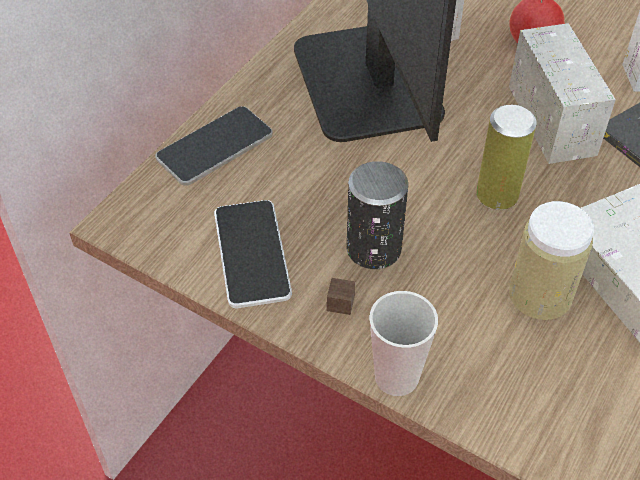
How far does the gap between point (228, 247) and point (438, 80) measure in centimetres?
32.2

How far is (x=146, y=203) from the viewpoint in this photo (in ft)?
3.850

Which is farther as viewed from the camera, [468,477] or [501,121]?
[468,477]

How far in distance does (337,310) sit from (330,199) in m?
0.173

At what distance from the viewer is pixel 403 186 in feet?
3.364

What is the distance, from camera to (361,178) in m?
1.033

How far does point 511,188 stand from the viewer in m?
1.132

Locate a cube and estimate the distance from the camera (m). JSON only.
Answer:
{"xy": [340, 296], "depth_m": 1.048}

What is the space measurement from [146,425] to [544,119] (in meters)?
1.009

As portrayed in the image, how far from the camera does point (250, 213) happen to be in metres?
1.152

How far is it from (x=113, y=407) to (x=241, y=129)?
660 mm

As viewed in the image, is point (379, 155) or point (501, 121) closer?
point (501, 121)

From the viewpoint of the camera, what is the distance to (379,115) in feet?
4.132

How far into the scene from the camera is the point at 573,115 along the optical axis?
1.153m

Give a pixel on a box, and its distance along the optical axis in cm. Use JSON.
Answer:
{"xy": [561, 92], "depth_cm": 115.5}

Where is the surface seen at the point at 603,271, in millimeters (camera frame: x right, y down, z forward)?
(320, 36, 1057)

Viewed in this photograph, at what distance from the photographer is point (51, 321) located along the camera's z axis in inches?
54.13

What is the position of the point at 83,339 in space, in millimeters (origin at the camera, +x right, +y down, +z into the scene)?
(-372, 156, 1474)

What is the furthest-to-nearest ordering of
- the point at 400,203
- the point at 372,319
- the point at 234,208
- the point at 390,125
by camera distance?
the point at 390,125 > the point at 234,208 > the point at 400,203 > the point at 372,319
